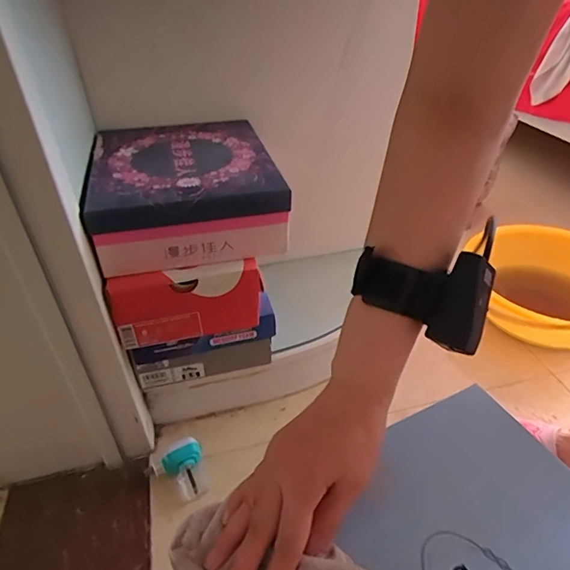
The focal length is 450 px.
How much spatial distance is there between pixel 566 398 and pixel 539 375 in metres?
0.06

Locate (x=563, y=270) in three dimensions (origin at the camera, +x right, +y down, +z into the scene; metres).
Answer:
(0.691, -0.035, 1.116)

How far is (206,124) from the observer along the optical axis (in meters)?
0.80

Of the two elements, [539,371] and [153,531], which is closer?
[153,531]

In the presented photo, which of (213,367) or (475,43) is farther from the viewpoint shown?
(213,367)

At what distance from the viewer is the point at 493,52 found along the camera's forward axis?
0.28 meters

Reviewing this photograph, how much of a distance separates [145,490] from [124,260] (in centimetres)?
38.1

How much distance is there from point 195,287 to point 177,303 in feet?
0.12

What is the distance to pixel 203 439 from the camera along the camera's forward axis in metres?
0.79

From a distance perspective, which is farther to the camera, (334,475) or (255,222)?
(255,222)

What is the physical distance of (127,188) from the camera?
58.5cm

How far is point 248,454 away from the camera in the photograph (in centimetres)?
76.7

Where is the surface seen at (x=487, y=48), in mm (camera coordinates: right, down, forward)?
(128, -150, 285)

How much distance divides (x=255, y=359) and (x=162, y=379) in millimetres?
156

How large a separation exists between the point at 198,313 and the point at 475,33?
1.598 ft

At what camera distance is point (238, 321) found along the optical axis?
694 millimetres

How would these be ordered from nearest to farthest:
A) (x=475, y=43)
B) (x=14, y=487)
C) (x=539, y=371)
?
(x=475, y=43) < (x=14, y=487) < (x=539, y=371)

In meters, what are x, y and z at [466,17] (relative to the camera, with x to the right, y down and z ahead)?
(0.115, -0.169, 0.284)

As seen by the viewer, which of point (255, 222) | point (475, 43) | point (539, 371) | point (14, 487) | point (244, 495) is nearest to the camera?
point (475, 43)

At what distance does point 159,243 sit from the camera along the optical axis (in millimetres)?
589

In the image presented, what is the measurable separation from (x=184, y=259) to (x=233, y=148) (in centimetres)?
22.0

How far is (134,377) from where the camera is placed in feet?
2.37

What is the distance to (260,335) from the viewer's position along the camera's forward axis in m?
0.73
